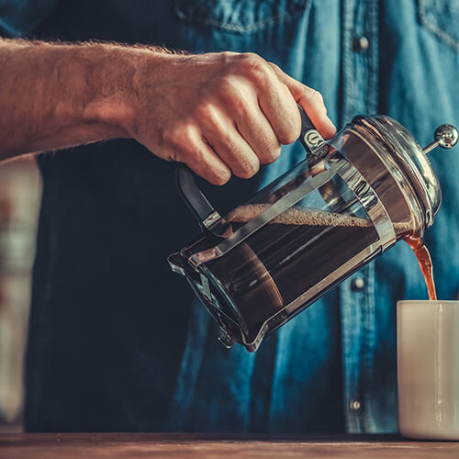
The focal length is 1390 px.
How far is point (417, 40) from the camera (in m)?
1.370
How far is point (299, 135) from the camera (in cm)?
104.4
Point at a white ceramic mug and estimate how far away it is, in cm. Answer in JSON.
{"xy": [453, 368], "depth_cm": 106.6}
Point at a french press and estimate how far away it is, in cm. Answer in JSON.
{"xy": [308, 225], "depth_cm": 103.3}
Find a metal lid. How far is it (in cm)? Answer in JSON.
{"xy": [411, 156], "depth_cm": 103.7}
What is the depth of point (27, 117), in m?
1.132
